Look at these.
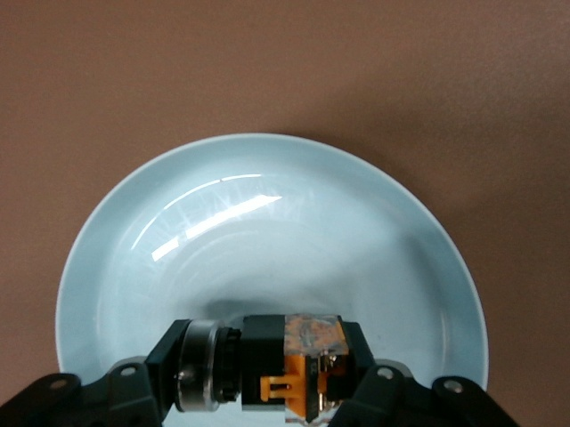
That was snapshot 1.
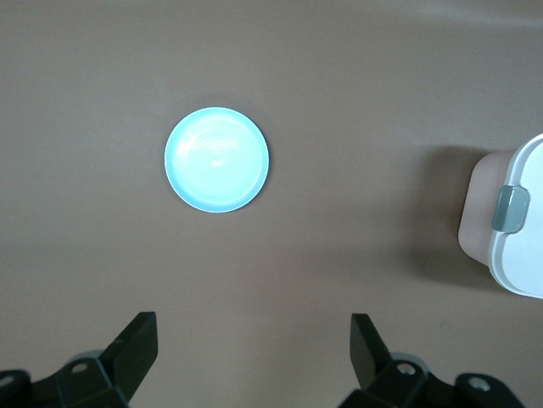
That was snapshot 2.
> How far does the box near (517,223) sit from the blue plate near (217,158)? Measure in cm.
Approximately 47.5cm.
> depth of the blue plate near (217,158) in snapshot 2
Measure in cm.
The camera is 59.2cm from the blue plate near (217,158) in snapshot 2.
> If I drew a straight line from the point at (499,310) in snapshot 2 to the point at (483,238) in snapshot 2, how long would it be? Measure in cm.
22.2cm or so.
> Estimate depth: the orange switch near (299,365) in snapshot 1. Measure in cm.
Its depth is about 12.2cm.
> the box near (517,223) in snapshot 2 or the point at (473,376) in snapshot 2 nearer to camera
The point at (473,376) in snapshot 2 is nearer.
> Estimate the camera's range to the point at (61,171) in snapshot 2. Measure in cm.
Maybe 60.1cm.
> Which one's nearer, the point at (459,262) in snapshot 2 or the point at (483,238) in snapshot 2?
It's the point at (483,238) in snapshot 2.
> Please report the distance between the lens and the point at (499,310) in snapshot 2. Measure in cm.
Roughly 63.2cm from the viewpoint.
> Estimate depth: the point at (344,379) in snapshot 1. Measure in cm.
It's 12.2cm away.
